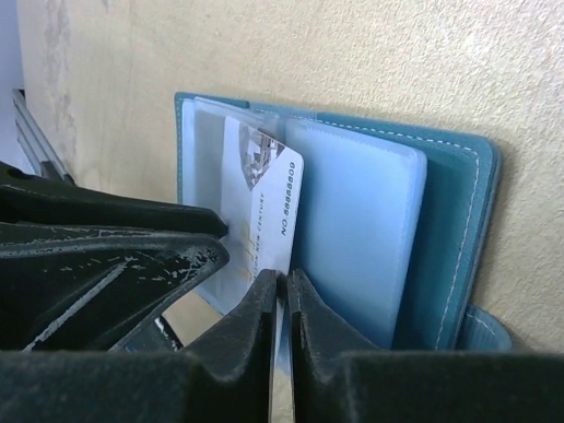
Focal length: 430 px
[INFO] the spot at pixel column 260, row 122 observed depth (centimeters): 15.0
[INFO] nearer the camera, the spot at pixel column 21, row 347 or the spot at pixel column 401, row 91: spot at pixel column 401, row 91
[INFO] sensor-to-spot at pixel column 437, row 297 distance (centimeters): 11.0
